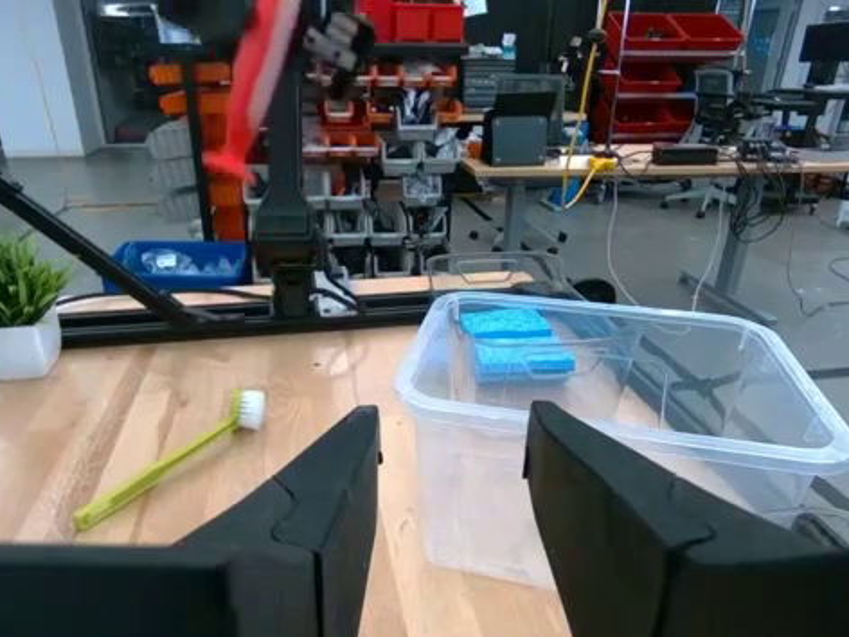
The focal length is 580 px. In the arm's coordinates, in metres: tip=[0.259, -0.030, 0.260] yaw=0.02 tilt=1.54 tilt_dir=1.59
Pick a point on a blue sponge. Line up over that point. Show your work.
Blue sponge: at (506, 322)
Where the gripper would land: below the picture
Offset right in the picture ≈ 0.084 m
Offset up in the picture ≈ 0.367 m
Picture right, in the arm's axes = (cos(yaw), sin(yaw)) = (cos(0.02), sin(0.02)) = (1.000, 0.020)
Picture up, in the arm's axes = (-sin(yaw), cos(yaw)) = (-0.020, 1.000)
Move = offset right × picture right + offset up × picture up = 0.084 × (1.000, 0.020) + 0.367 × (-0.020, 1.000) = (0.077, 0.369) m
New position = tip + move = (0.259, -0.030) + (0.077, 0.369) = (0.336, 0.339) m
Distance to move = √(0.077² + 0.369²) = 0.377 m
Already lined up (within 0.02 m)? 0.377 ≥ 0.02, so no
